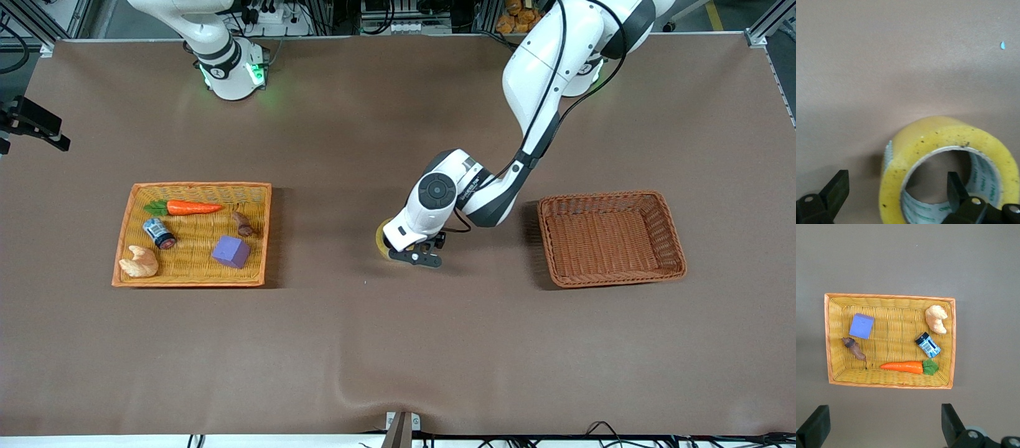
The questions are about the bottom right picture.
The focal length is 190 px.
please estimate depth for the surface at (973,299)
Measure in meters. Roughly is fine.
0.64 meters
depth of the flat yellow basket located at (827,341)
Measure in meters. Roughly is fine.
0.57 meters
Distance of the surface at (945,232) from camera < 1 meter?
yes
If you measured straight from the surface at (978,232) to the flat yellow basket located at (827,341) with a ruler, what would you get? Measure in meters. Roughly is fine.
0.58 meters
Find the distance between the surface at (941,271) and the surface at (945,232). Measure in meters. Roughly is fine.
0.12 meters
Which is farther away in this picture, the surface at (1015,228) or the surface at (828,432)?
the surface at (1015,228)
